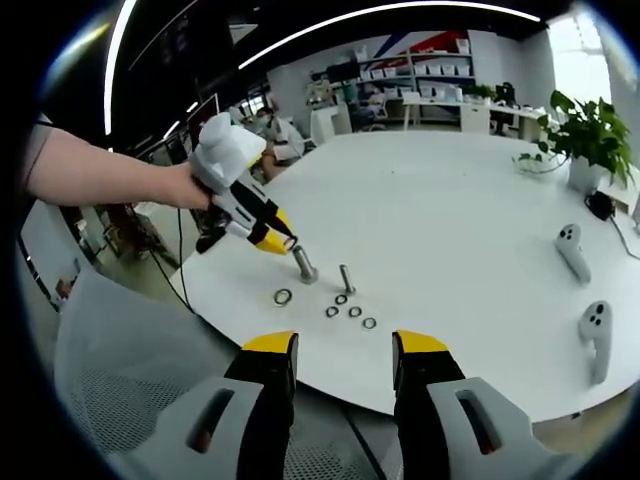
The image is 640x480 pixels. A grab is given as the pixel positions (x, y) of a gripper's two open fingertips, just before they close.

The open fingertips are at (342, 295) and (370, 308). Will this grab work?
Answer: No

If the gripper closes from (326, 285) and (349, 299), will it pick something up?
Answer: No

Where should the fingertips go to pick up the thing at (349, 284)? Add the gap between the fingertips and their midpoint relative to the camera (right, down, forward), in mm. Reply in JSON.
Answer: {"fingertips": [[333, 288], [360, 273]], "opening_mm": 45, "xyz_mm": [17, 58, 305]}

